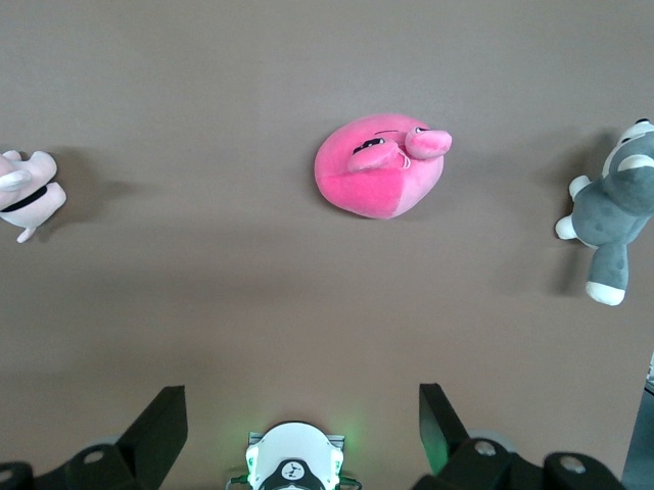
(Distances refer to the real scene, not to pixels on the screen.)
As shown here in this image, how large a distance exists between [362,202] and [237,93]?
0.876ft

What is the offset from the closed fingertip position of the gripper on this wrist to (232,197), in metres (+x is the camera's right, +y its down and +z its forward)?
(-0.150, -0.141, 0.493)

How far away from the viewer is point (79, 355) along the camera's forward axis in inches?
28.15

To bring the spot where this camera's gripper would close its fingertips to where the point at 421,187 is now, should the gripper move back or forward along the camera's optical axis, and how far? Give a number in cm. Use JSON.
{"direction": "forward", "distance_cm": 39.1}

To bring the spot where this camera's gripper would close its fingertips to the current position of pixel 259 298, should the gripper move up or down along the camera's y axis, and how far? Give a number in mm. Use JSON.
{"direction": "down", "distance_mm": 32}

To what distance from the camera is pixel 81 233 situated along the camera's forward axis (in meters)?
0.663

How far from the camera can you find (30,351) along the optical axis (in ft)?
2.330

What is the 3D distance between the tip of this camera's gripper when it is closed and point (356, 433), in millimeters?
681

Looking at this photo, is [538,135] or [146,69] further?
[538,135]

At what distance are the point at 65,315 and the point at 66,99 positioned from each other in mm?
369

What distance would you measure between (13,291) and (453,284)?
0.771 meters

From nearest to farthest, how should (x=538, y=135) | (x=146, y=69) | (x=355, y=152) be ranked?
1. (x=355, y=152)
2. (x=146, y=69)
3. (x=538, y=135)

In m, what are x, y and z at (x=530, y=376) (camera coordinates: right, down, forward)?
(0.385, 0.248, 0.751)

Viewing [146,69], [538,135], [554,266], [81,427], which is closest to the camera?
[146,69]

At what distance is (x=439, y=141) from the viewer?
48.8cm

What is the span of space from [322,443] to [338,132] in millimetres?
567

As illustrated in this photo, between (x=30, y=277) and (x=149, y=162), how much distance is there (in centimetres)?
29.7

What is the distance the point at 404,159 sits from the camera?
1.704ft

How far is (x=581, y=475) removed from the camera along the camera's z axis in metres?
0.091

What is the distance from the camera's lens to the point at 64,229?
2.168 feet

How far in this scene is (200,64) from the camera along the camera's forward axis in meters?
0.608

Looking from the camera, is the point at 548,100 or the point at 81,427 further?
the point at 81,427

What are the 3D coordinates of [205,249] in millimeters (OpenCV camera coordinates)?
(-211, 5, 676)

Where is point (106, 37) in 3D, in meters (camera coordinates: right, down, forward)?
(-0.339, -0.319, 0.595)

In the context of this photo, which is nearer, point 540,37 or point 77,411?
point 540,37

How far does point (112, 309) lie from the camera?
697mm

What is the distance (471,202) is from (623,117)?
0.917 feet
